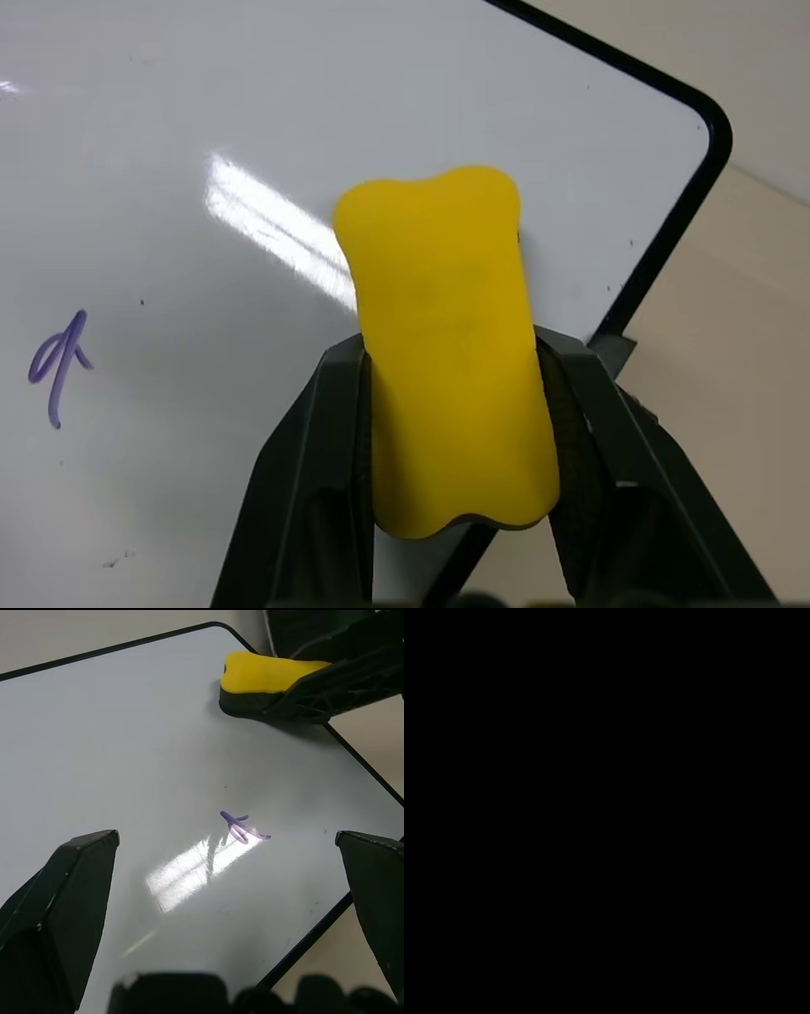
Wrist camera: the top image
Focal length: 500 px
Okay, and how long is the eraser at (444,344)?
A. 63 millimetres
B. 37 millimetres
A.
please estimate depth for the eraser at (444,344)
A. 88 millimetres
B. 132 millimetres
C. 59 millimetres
A.
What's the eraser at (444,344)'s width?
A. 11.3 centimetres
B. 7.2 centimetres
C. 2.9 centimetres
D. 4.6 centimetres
C.
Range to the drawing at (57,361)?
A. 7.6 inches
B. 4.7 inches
B.
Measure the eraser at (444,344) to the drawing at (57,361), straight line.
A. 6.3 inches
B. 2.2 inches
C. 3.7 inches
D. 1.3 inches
C.
